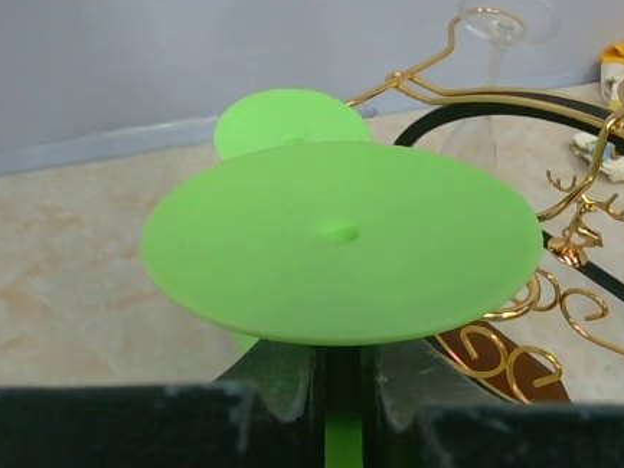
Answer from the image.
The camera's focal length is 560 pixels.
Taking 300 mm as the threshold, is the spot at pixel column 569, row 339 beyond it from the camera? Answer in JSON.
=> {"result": true}
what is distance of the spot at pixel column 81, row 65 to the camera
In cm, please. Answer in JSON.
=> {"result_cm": 57.0}
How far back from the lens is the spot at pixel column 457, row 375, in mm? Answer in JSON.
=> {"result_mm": 81}
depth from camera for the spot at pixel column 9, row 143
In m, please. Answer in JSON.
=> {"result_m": 0.613}
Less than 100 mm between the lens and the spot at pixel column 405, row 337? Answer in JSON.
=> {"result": true}
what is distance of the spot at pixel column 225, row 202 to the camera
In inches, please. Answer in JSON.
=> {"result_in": 4.6}
